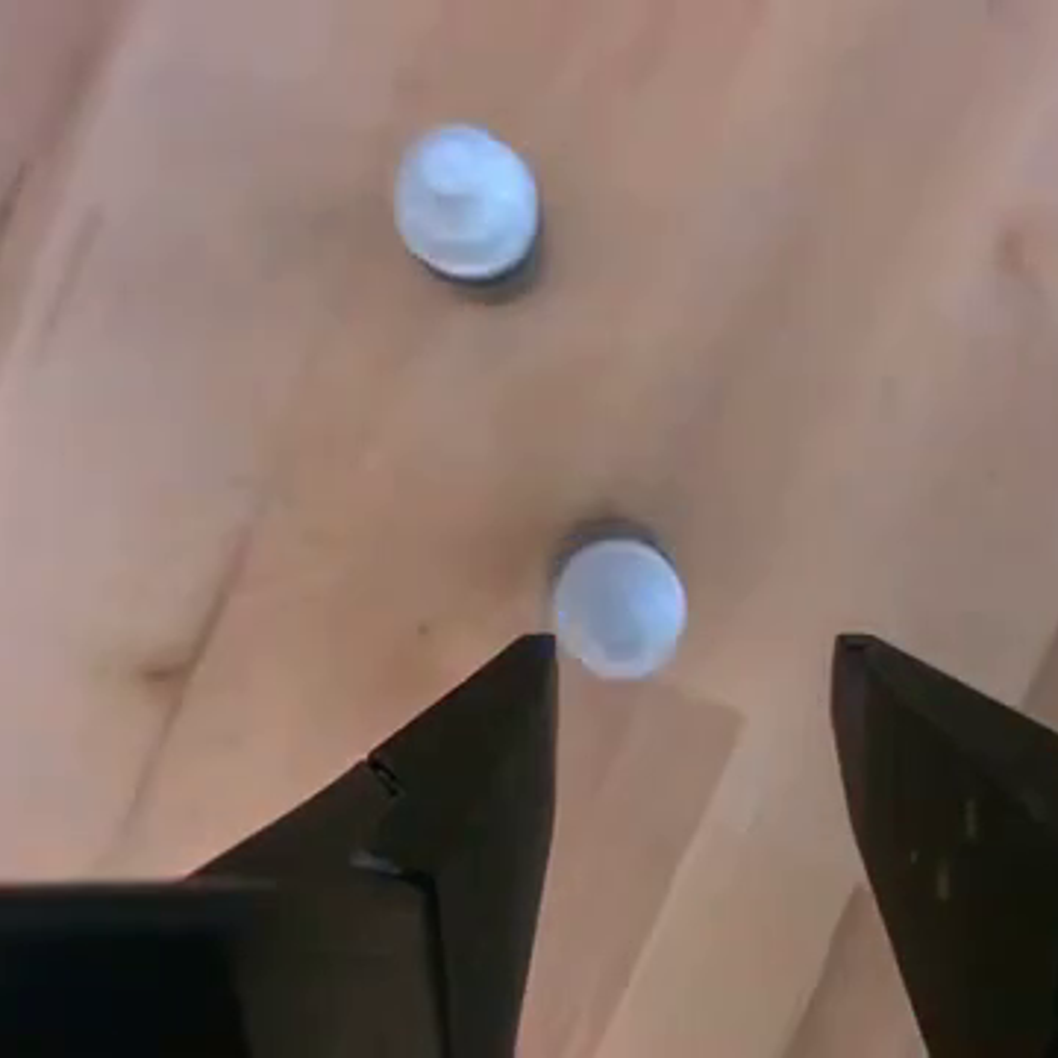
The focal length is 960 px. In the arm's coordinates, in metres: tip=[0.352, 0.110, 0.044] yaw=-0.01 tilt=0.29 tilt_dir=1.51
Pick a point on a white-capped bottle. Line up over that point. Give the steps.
White-capped bottle: pixel (615, 601)
Going straight down, the gripper lands at: (683, 615)
Offset right in the image ≈ -0.012 m
Offset up in the image ≈ 0.008 m
Image right, in the arm's axes = (cos(yaw), sin(yaw)) = (cos(-0.01), sin(-0.01)) = (1.000, -0.010)
Image up, in the arm's axes = (-sin(yaw), cos(yaw)) = (0.010, 1.000)
Move = offset right × image right + offset up × image up = -0.012 × (1.000, -0.010) + 0.008 × (0.010, 1.000) = (-0.012, 0.008) m
New position = tip + move = (0.352, 0.110) + (-0.012, 0.008) = (0.340, 0.118) m
Distance to move = √((-0.012)² + 0.008²) = 0.014 m
Lined up to begin with (within 0.02 m)? 0.014 < 0.02, so yes
